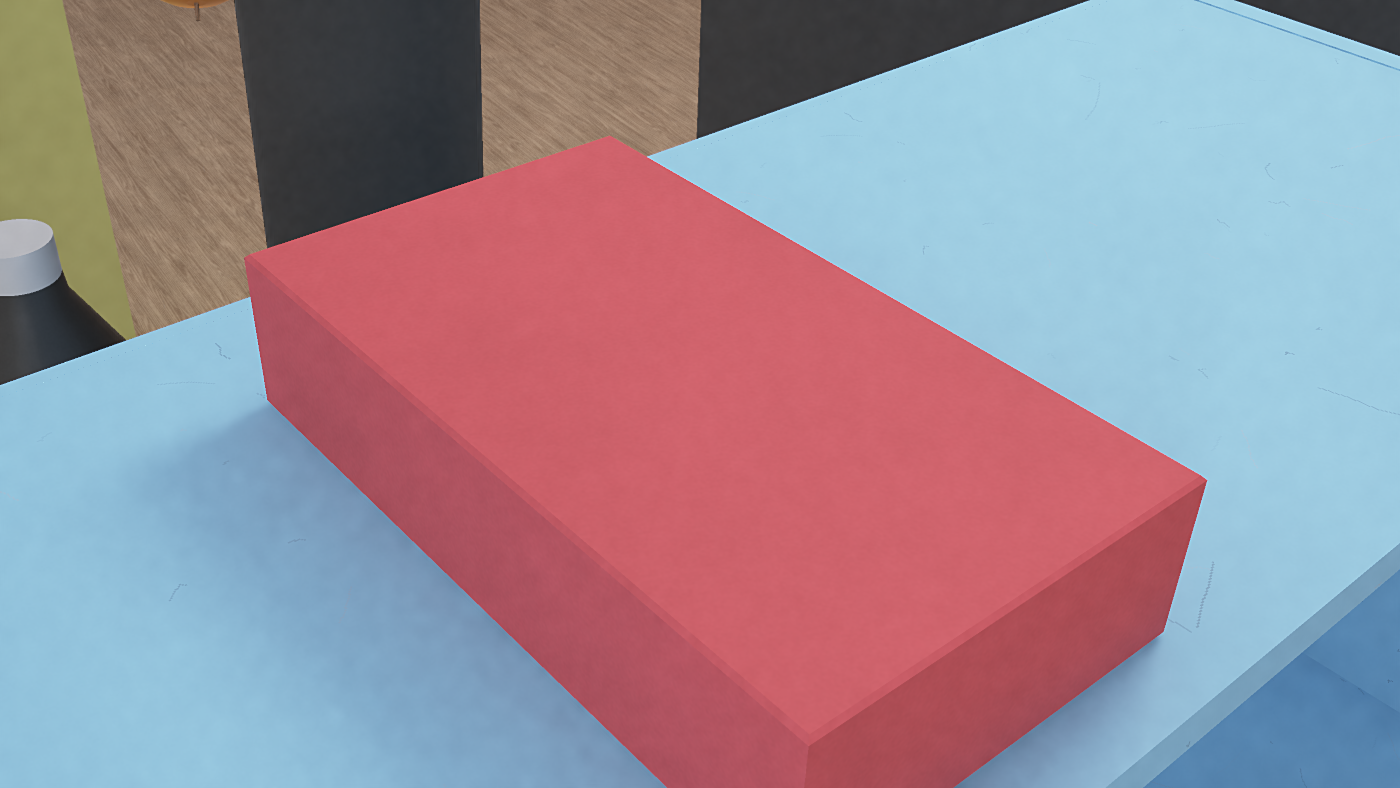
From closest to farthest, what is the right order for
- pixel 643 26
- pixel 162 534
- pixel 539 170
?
pixel 162 534, pixel 539 170, pixel 643 26

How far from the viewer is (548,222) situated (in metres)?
0.278

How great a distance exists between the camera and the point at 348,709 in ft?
0.729

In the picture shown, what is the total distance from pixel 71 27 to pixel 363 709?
11.257ft

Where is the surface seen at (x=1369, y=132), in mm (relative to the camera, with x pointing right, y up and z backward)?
(177, 69, -398)

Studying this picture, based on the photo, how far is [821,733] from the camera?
0.179m

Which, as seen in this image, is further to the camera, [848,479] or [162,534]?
[162,534]

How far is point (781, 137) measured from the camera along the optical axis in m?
0.384

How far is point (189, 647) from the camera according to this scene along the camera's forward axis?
0.231 meters

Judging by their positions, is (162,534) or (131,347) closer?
(162,534)

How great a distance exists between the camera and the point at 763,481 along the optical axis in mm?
217

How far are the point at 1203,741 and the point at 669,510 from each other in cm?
35.0

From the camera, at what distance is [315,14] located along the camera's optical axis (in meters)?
0.488

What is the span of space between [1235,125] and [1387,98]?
0.052 meters

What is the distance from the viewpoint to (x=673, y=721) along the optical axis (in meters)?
0.202

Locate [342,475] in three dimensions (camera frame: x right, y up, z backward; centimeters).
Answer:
(-6.3, -1.4, -26.7)

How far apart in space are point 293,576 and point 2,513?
54mm
